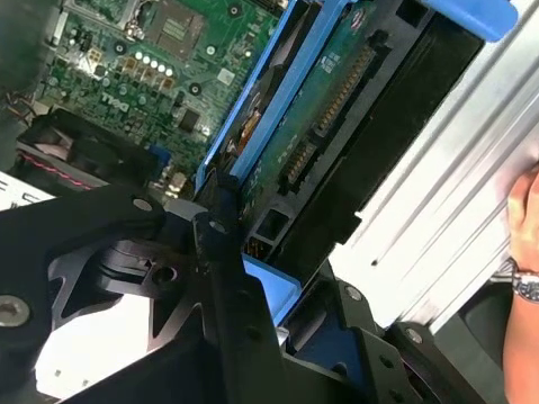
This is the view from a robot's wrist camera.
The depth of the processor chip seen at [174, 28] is 38.7 centimetres.
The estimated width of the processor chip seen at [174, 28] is 4.1 centimetres.
